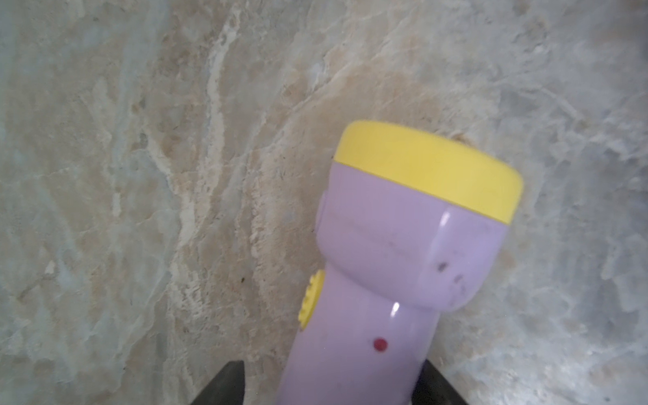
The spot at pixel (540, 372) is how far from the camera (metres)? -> Around 0.082 metres.
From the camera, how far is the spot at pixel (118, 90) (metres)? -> About 0.124 metres from the camera.
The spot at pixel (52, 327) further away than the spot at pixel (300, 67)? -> Yes.
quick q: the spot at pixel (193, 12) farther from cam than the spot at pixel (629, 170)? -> Yes.
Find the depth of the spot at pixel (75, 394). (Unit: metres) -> 0.134 metres, roughly.
